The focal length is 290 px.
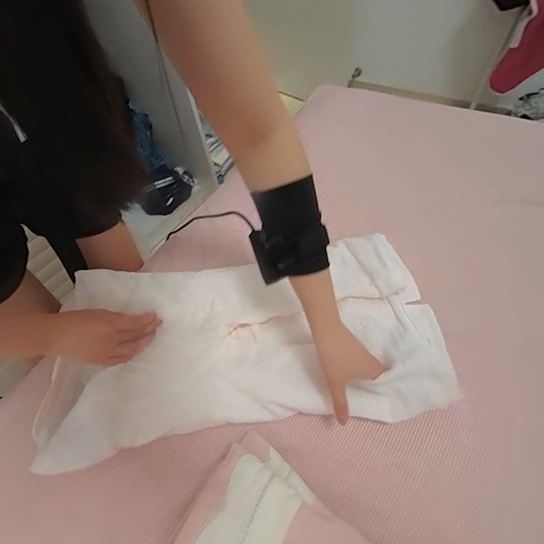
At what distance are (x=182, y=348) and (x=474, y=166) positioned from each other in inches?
31.88

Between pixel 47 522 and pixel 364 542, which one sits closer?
pixel 364 542

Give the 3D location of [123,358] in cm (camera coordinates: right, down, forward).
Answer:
(-19.8, 11.5, 38.2)

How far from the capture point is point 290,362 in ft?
1.345

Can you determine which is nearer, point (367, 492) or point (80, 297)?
point (367, 492)

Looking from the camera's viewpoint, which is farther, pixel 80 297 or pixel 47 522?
pixel 47 522

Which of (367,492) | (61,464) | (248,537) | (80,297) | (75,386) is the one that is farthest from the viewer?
(80,297)

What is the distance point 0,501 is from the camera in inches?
27.13

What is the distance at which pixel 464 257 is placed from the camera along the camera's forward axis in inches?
33.27

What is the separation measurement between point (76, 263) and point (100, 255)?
0.046 meters

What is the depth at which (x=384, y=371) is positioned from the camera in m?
0.364

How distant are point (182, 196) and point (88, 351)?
42.73 inches

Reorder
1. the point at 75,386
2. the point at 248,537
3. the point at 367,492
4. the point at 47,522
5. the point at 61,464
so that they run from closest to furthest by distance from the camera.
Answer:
the point at 248,537, the point at 61,464, the point at 367,492, the point at 75,386, the point at 47,522

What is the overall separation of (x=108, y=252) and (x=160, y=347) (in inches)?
8.85

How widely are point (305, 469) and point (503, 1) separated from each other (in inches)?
64.30

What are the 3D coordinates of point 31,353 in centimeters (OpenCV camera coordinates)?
(-28.5, 9.6, 33.9)

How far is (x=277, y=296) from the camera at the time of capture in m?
0.477

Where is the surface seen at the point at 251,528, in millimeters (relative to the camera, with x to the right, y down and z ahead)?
(-20, 256, 286)

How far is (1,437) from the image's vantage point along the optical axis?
76.7 centimetres

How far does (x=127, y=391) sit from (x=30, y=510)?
65.8 centimetres

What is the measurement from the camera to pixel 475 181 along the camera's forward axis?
72.4 centimetres

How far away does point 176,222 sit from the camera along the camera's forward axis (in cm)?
130.4

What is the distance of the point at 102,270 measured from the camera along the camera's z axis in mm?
497
